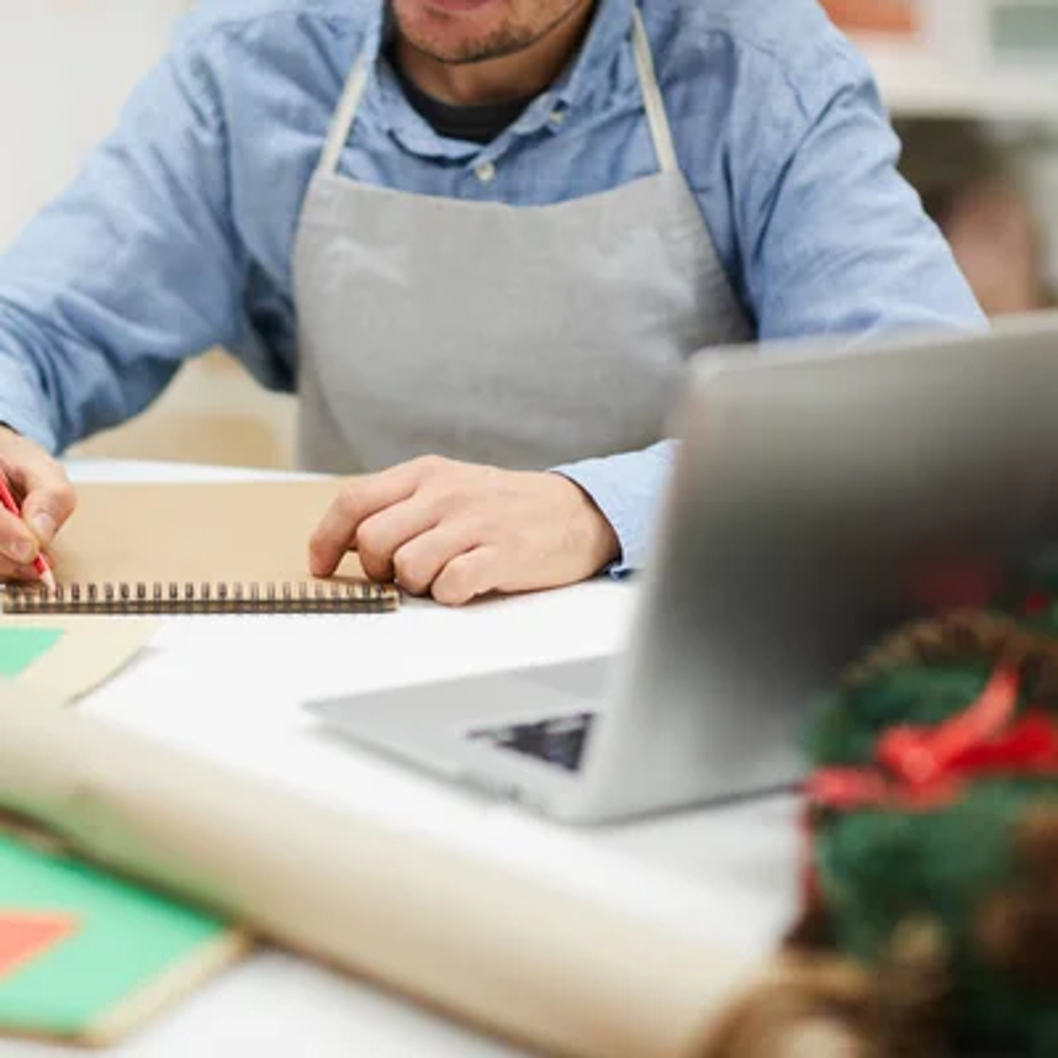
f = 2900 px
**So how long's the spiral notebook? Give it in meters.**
Approx. 0.23 m

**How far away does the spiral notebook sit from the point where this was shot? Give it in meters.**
Approx. 1.69 m

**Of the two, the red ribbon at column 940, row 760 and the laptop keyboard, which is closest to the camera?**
The red ribbon

